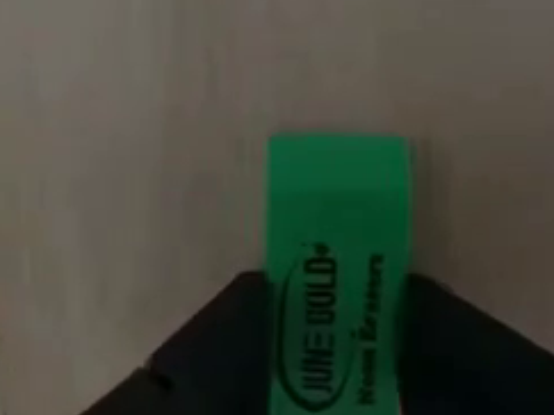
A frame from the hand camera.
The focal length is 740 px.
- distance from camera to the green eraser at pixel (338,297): 0.095 metres
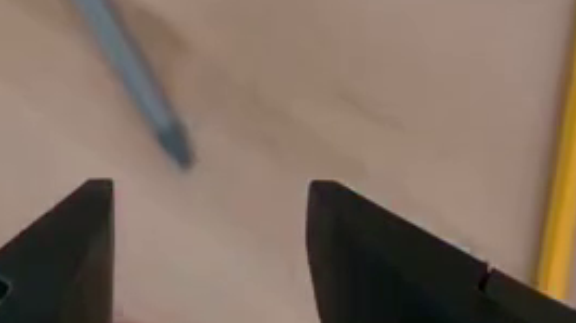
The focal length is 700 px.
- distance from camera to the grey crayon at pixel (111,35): 0.204 metres
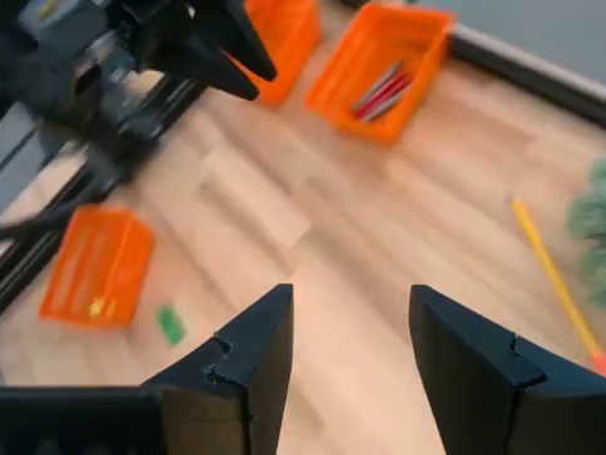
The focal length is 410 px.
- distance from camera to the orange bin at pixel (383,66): 0.506 metres
